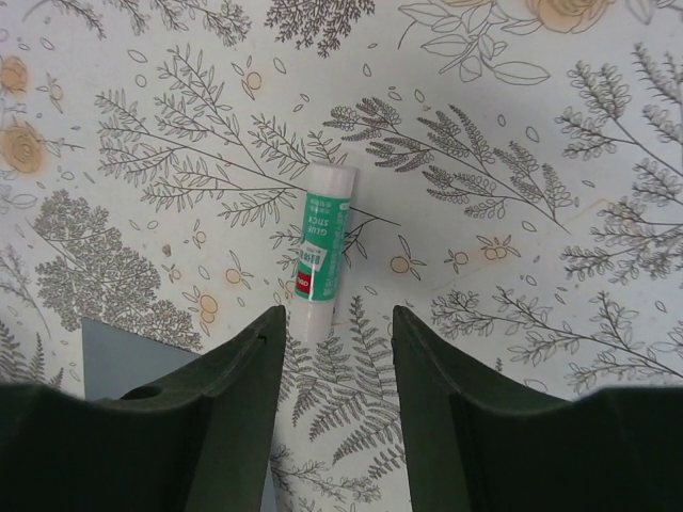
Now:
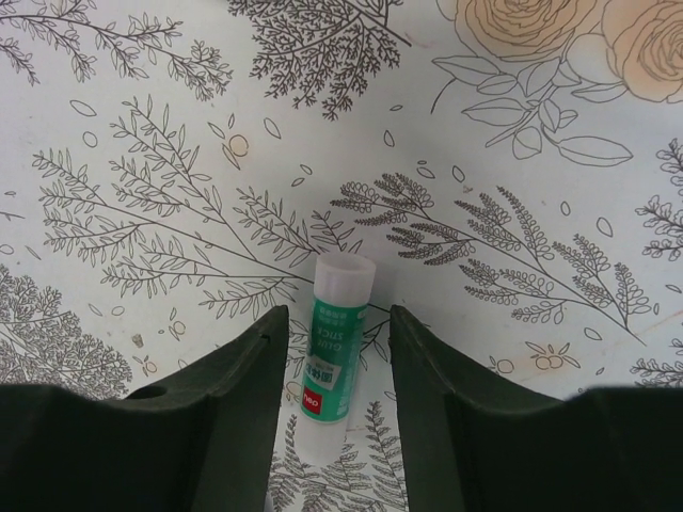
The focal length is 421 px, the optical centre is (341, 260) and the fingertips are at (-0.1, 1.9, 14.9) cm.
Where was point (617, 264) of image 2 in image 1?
[543, 164]
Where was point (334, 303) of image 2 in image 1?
[322, 195]
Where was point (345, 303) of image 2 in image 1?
[330, 195]
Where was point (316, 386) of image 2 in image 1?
[307, 268]
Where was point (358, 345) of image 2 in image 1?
[340, 233]
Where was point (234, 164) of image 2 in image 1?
[250, 96]
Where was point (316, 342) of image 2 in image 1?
[307, 230]
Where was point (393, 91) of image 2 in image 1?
[370, 32]
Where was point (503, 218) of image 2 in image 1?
[454, 130]
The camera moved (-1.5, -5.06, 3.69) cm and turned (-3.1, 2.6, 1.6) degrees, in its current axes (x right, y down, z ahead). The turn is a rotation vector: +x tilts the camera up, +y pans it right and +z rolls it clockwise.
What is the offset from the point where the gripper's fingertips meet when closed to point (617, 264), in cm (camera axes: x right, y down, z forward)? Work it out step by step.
Match in image 1: (543, 164)
Lens distortion: small
With the camera's turn undone = (543, 164) rotated by (3.1, -2.6, -1.6) degrees = (520, 137)
Parallax in y = 137 - 264 = -127 px
Pixels from centre = 137 - 260 = -123 px
Depth = (focal length · move down - pixels from centre · move ahead) / parallax = (421 · (-5.06) - (-123) · 3.69) / (-127) = (-2130.26 - (-453.87)) / (-127) = -1676.39 / (-127) = 13.2 cm
Right of the camera = (x - centre x) · depth / focal length = (617 - 341) · 13.2 / 421 = 8.7 cm
Down from the camera = (y - centre y) · depth / focal length = (264 - 260) · 13.2 / 421 = 0.1 cm
Offset = (right, down, depth) - fingertips = (8.7, 0.1, 13.2) - (-0.1, 1.9, 14.9) = (8.8, -1.8, -1.7) cm
Between the fingers? no
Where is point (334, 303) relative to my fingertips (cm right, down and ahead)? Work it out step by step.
Match in image 1: (322, 195)
Lens distortion: small
With the camera's turn undone = (322, 195) rotated by (3.1, -2.6, -1.6) degrees = (300, 172)
Parallax in y = 172 - 303 = -131 px
Pixels from centre = 172 - 260 = -88 px
Depth = (focal length · move down - pixels from centre · move ahead) / parallax = (421 · (-5.06) - (-88) · 3.69) / (-131) = (-2130.26 - (-324.72)) / (-131) = -1805.54 / (-131) = 13.8 cm
Right of the camera = (x - centre x) · depth / focal length = (334 - 341) · 13.8 / 421 = -0.2 cm
Down from the camera = (y - centre y) · depth / focal length = (303 - 260) · 13.8 / 421 = 1.4 cm
Offset = (right, down, depth) - fingertips = (-0.2, 1.4, 13.8) - (-0.1, 1.9, 14.9) = (-0.1, -0.5, -1.1) cm
Between the fingers? maybe
